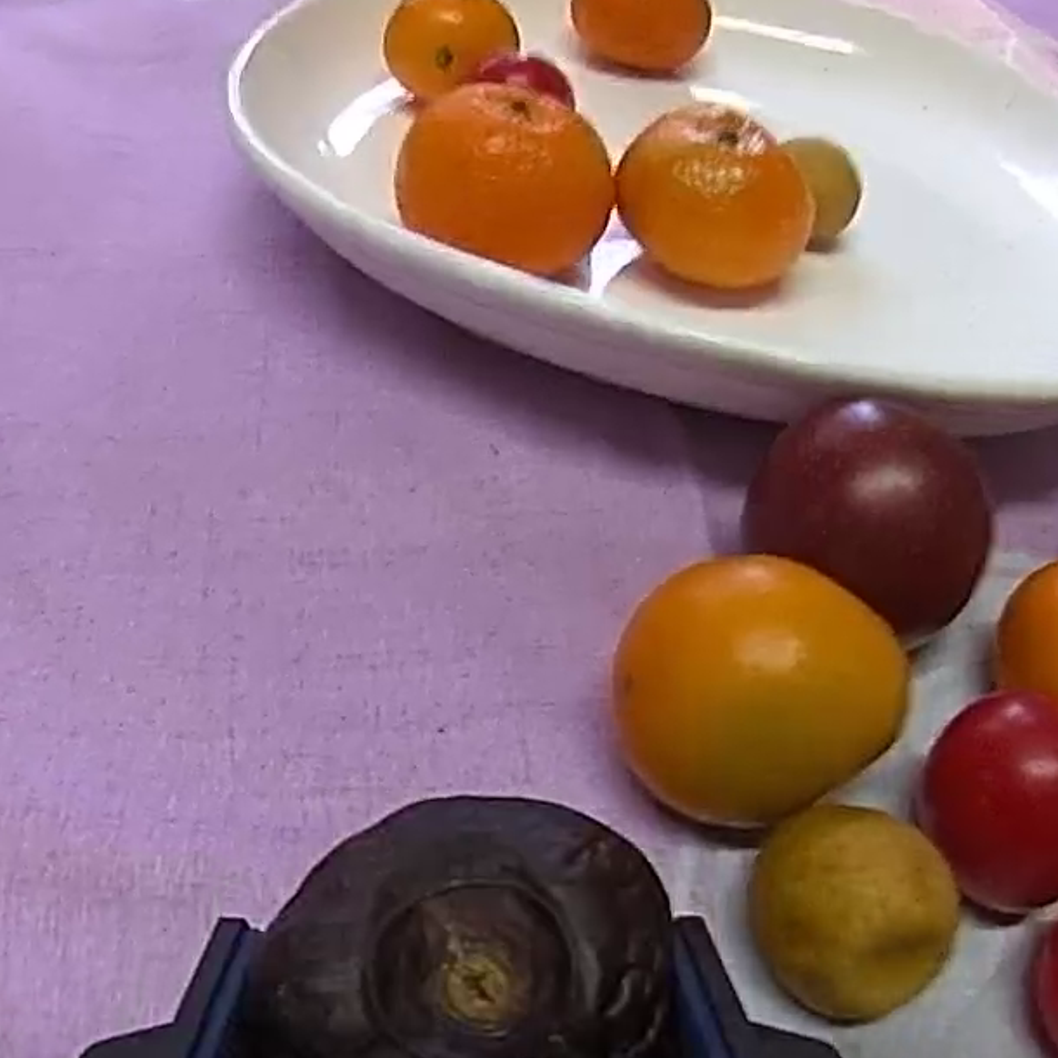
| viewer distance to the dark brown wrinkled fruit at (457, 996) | 4.0in |
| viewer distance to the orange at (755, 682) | 5.2in |
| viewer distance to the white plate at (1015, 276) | 9.3in |
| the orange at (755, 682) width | 1.5in |
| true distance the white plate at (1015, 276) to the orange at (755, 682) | 7.3in |
